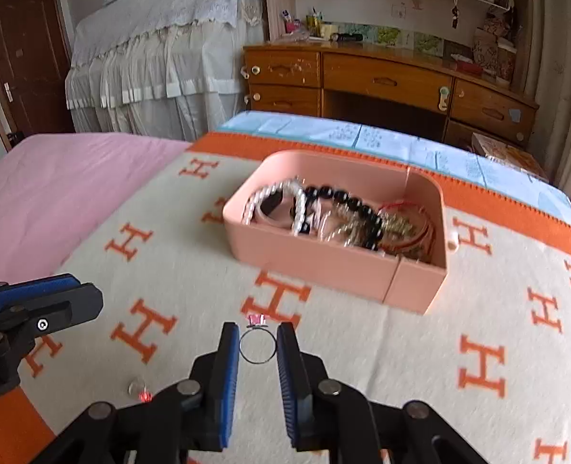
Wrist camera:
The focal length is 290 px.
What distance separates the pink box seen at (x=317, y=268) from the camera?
21.8 cm.
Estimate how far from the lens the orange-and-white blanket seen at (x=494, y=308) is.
20.2 cm.
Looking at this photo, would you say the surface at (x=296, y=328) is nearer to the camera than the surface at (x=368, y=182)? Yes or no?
Yes.
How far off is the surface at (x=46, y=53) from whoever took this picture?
180.3 cm.
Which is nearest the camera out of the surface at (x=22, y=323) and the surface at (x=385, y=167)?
The surface at (x=22, y=323).
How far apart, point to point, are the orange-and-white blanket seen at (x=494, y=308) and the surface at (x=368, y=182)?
17.7 cm.
